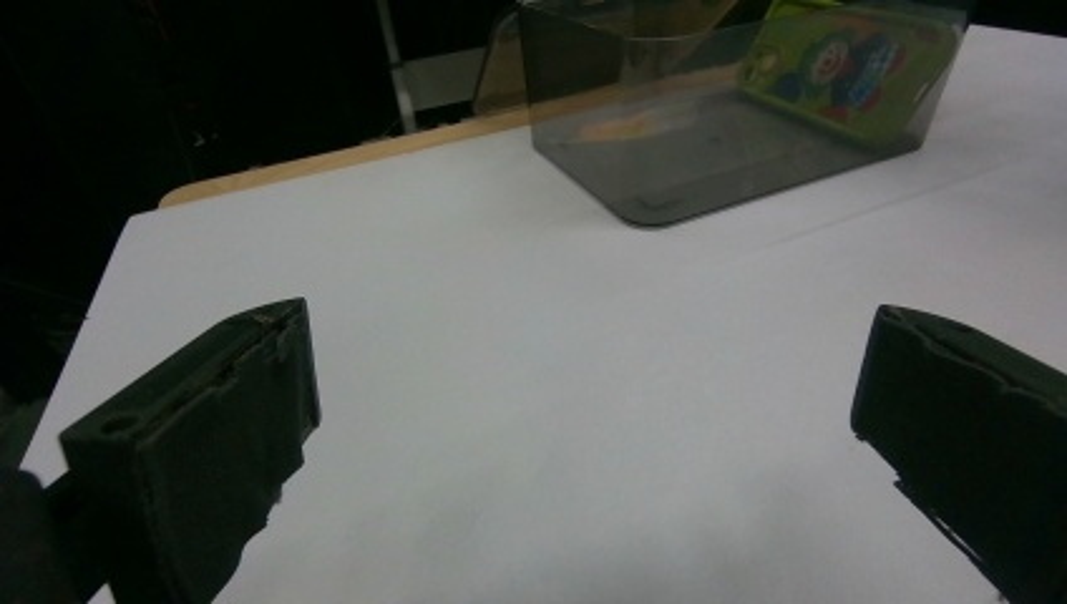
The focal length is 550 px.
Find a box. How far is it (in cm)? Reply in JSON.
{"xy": [700, 109], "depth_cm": 27.1}
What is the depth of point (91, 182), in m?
1.172
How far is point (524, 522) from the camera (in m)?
0.173
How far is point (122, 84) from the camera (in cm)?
111.3
